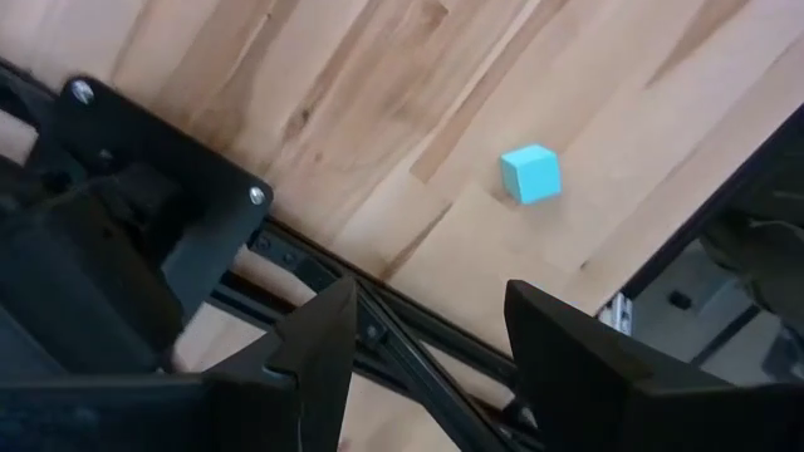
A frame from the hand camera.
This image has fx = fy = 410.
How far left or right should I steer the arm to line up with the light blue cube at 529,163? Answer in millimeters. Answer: right 74
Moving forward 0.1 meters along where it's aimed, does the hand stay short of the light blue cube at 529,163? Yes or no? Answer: yes
